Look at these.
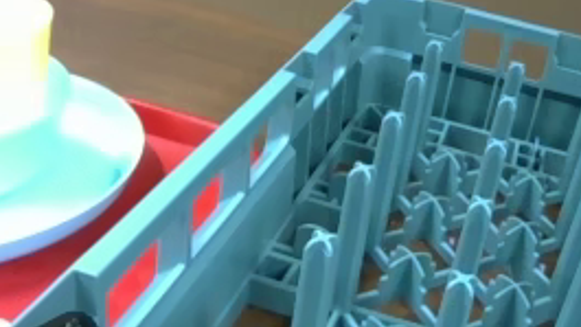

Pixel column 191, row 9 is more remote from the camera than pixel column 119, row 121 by 20 cm.
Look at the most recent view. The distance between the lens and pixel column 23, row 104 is 40 cm.
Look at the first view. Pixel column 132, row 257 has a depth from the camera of 25 cm.
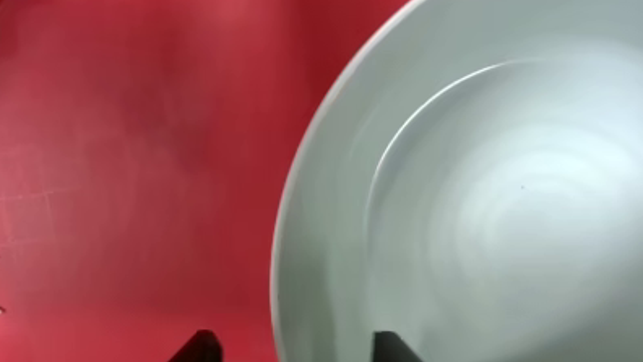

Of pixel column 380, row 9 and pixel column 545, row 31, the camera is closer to pixel column 545, row 31.
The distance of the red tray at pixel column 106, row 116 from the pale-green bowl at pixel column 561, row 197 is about 11 cm.
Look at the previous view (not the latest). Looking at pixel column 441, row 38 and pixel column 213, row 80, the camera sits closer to pixel column 441, row 38.
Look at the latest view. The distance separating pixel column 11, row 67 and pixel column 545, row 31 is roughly 13 cm.
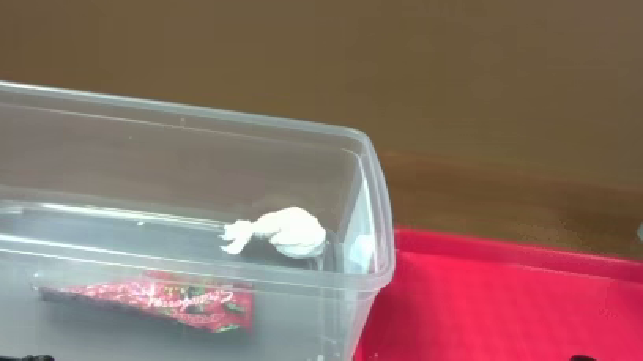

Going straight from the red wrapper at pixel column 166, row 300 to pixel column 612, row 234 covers 45 cm.
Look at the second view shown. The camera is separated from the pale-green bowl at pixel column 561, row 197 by 12 cm.
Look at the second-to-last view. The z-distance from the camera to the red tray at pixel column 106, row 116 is 13 cm.
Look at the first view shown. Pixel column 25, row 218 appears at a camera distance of 40 cm.
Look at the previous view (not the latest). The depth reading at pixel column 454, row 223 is 12 cm.
